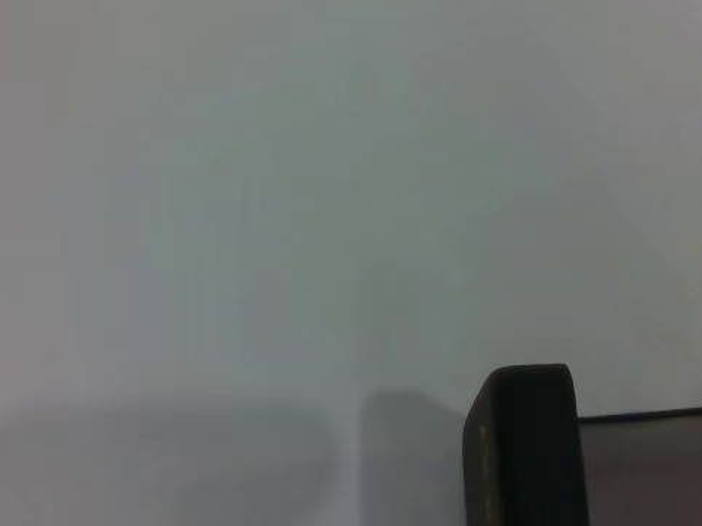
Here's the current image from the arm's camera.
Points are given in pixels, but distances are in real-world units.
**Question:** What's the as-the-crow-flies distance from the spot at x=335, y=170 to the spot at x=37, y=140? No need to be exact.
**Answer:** 4 in

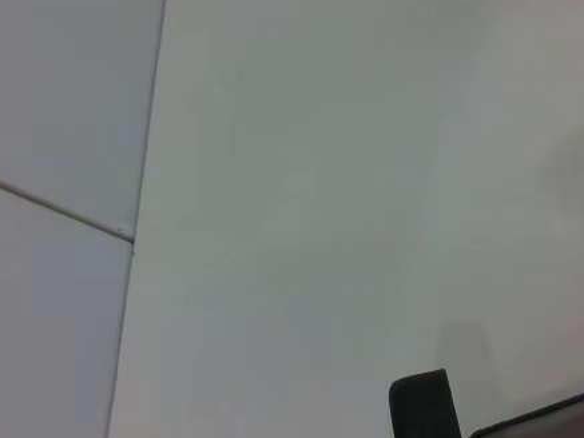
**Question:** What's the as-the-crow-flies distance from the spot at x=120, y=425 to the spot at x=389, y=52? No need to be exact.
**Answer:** 8 in

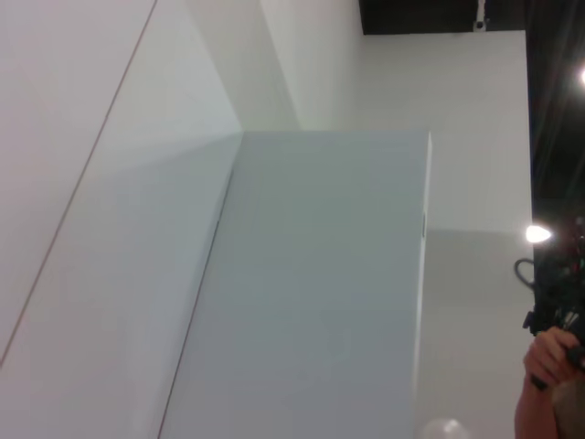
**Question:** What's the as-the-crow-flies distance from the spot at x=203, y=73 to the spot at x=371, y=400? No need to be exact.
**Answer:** 24 in

